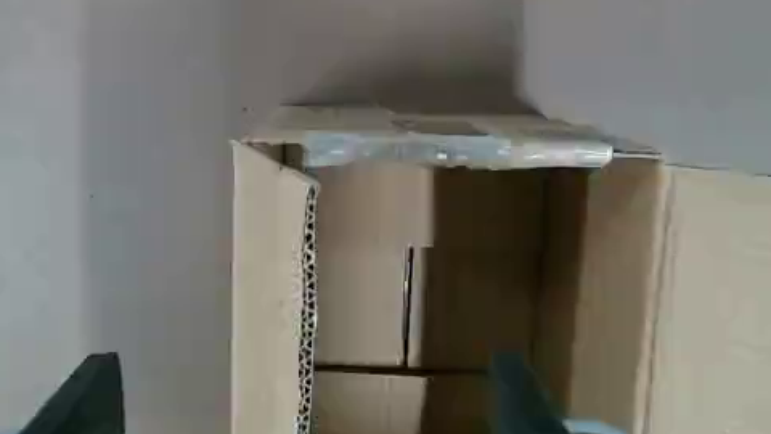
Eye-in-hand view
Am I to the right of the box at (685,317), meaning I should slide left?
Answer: No.
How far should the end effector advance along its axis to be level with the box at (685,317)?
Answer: About 0.172 m.
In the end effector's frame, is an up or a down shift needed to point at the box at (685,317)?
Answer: Down.
